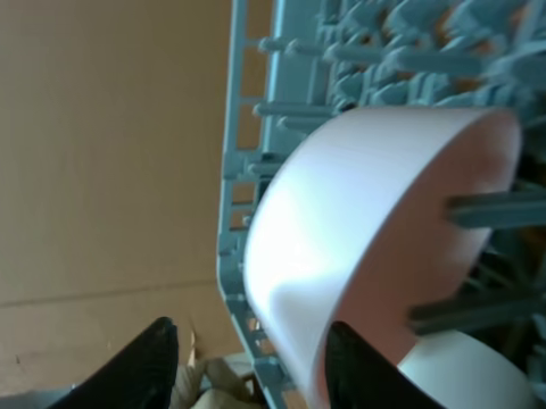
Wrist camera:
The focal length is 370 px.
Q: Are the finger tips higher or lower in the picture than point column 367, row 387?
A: higher
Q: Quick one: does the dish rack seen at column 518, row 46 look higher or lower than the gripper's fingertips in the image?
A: higher
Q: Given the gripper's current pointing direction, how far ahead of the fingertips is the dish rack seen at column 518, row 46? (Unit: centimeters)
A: ~12.9 centimeters
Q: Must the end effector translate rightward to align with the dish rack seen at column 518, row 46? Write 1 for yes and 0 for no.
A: 1
